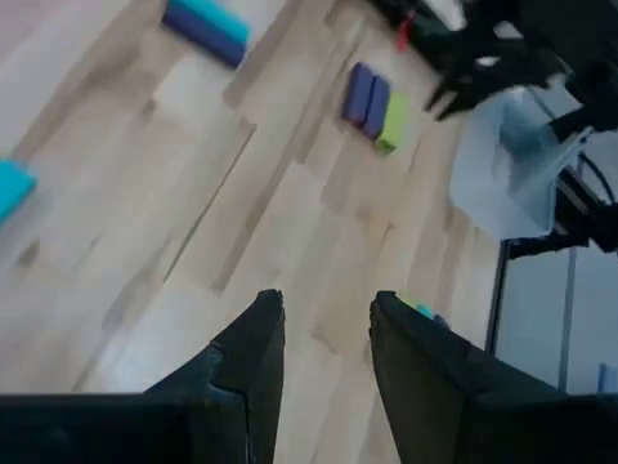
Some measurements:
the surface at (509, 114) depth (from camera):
60 centimeters
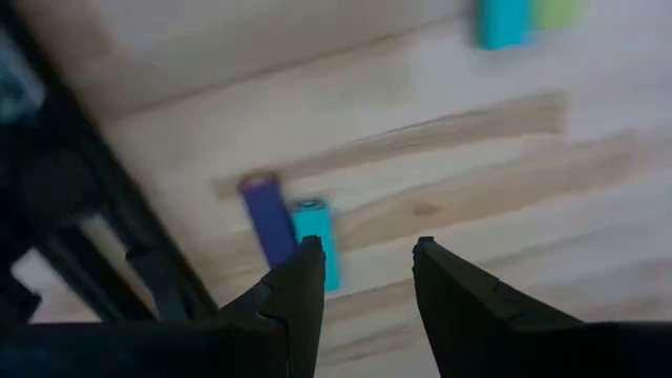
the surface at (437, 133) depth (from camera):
22 centimeters
